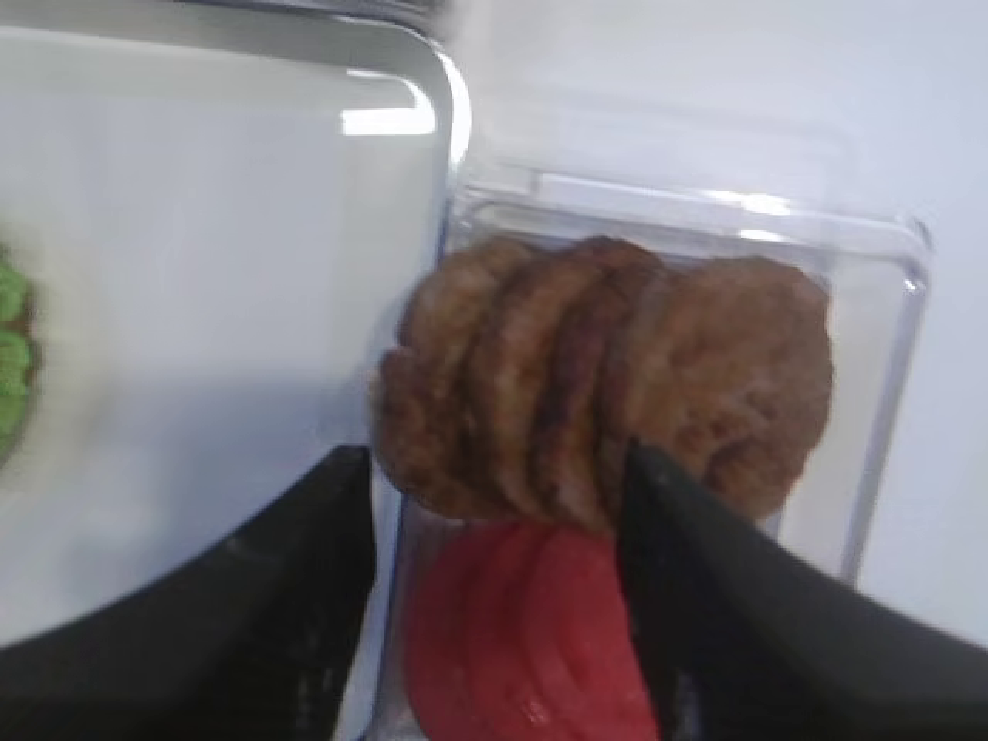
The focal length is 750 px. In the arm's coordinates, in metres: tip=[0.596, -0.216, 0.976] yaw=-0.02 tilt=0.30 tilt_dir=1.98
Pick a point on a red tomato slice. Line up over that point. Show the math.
Red tomato slice: pixel (510, 698)
Spot straight below the gripper: (532, 405)
Offset right in the picture ≈ -0.005 m
Offset up in the picture ≈ -0.088 m
Picture right, in the arm's axes = (cos(yaw), sin(yaw)) = (cos(-0.02), sin(-0.02)) = (1.000, -0.020)
Picture up, in the arm's axes = (-sin(yaw), cos(yaw)) = (0.020, 1.000)
Move = offset right × picture right + offset up × picture up = -0.005 × (1.000, -0.020) + (-0.088) × (0.020, 1.000) = (-0.007, -0.088) m
Goal = tip + move = (0.596, -0.216) + (-0.007, -0.088) = (0.589, -0.304) m
Length of the move = √((-0.007)² + (-0.088)²) = 0.088 m
Lined up before the move (within 0.02 m)? 0.088 ≥ 0.02, so no
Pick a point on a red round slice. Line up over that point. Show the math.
Red round slice: pixel (437, 687)
Spot straight below the gripper: (532, 405)
Offset right in the picture ≈ -0.028 m
Offset up in the picture ≈ -0.091 m
Picture right, in the arm's axes = (cos(yaw), sin(yaw)) = (cos(-0.02), sin(-0.02)) = (1.000, -0.020)
Picture up, in the arm's axes = (-sin(yaw), cos(yaw)) = (0.020, 1.000)
Move = offset right × picture right + offset up × picture up = -0.028 × (1.000, -0.020) + (-0.091) × (0.020, 1.000) = (-0.030, -0.090) m
Goal = tip + move = (0.596, -0.216) + (-0.030, -0.090) = (0.566, -0.306) m
Length of the move = √((-0.030)² + (-0.090)²) = 0.095 m
Lined up before the move (within 0.02 m)? 0.095 ≥ 0.02, so no
